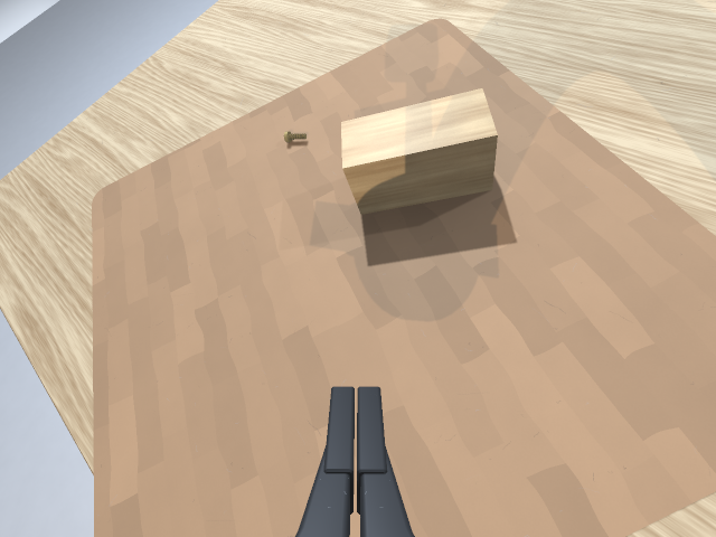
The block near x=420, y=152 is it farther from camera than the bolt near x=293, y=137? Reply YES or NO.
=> NO
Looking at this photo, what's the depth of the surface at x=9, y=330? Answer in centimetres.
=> 149.5
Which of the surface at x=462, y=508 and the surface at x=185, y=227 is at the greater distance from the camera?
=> surface at x=185, y=227
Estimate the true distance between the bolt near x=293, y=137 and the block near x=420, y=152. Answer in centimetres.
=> 15.0
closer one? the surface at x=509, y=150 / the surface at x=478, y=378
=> surface at x=478, y=378
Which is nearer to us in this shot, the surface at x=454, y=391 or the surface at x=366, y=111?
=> surface at x=454, y=391
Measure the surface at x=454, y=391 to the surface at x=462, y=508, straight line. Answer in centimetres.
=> 5.5
